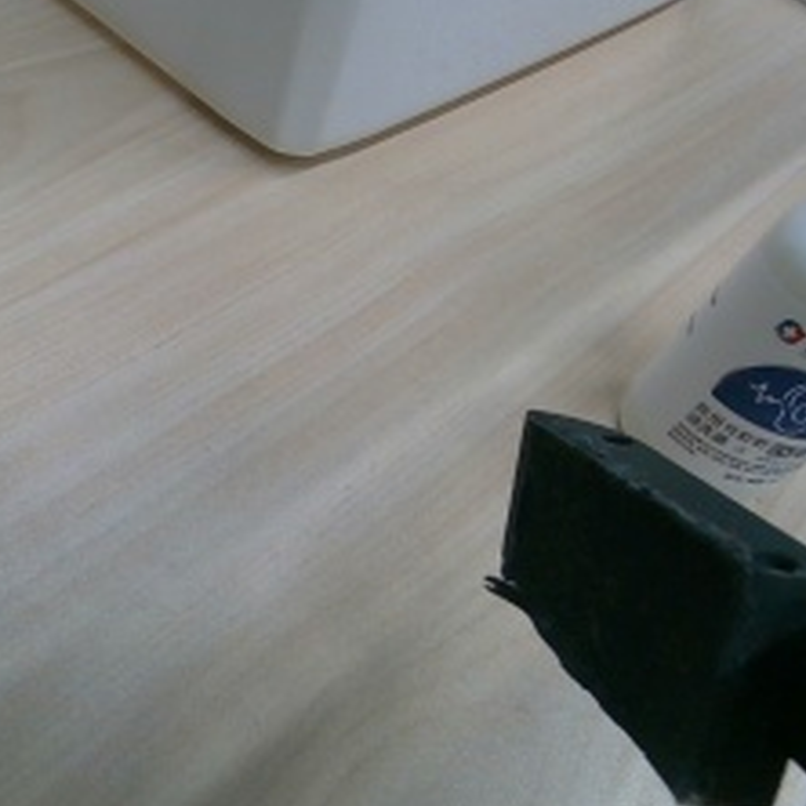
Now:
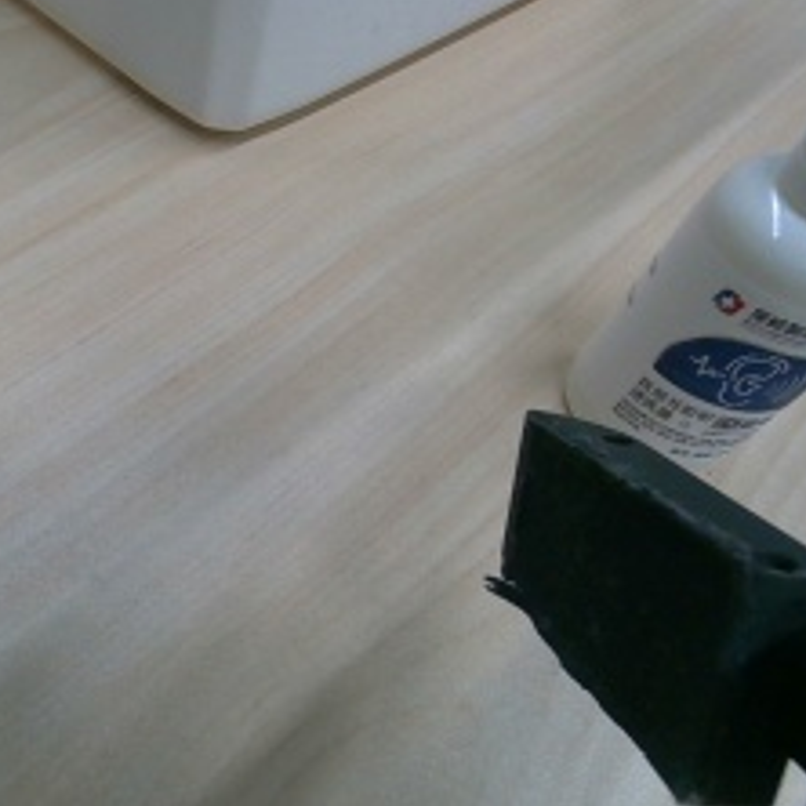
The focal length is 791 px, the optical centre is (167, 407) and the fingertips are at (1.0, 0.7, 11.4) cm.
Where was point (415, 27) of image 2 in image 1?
[479, 66]
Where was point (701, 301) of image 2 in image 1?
[762, 330]
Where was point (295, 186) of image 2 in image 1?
[360, 211]
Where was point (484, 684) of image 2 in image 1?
[505, 697]
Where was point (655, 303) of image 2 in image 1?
[714, 332]
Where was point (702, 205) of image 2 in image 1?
[764, 240]
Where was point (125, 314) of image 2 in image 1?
[198, 322]
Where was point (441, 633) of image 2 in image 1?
[465, 649]
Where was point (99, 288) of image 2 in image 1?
[174, 297]
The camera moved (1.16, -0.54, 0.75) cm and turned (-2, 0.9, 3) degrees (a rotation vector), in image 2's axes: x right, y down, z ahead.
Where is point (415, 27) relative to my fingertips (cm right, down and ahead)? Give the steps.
Match in image 1: (479, 66)
Lens distortion: small
Corrected for the turn = (479, 66) rotated by (2, -0.9, -3) degrees = (451, 19)
Parallax in x = 451 - 415 = 36 px
Pixels from centre = 451 - 167 = 284 px
Depth = (focal length * move right - pixels from centre * move ahead) / parallax = (791 * 1.16 - 284 * 0.75) / 36 = (917.56 - 213) / 36 = 704.56 / 36 = 19.6 cm
Right of the camera = (x - centre x) * depth / focal length = (415 - 167) * 19.6 / 791 = 6.1 cm
Down from the camera = (y - centre y) * depth / focal length = (27 - 407) * 19.6 / 791 = -9.4 cm
Offset = (right, down, depth) - fingertips = (6.1, -9.4, 19.6) - (1.0, 0.7, 11.4) = (5.1, -10.1, 8.2) cm
Between the fingers? no
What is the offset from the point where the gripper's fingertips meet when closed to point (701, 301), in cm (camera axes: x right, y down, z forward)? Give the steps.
Match in image 1: (762, 330)
Lens distortion: small
Corrected for the turn = (762, 330) rotated by (2, -0.9, -3) degrees = (740, 273)
Parallax in x = 740 - 701 = 39 px
Pixels from centre = 740 - 167 = 573 px
Depth = (focal length * move right - pixels from centre * move ahead) / parallax = (791 * 1.16 - 573 * 0.75) / 39 = (917.56 - 429.75) / 39 = 487.81 / 39 = 12.5 cm
Right of the camera = (x - centre x) * depth / focal length = (701 - 167) * 12.5 / 791 = 8.4 cm
Down from the camera = (y - centre y) * depth / focal length = (301 - 407) * 12.5 / 791 = -1.7 cm
Offset = (right, down, depth) - fingertips = (8.4, -1.7, 12.5) - (1.0, 0.7, 11.4) = (7.4, -2.4, 1.1) cm
Between the fingers? no
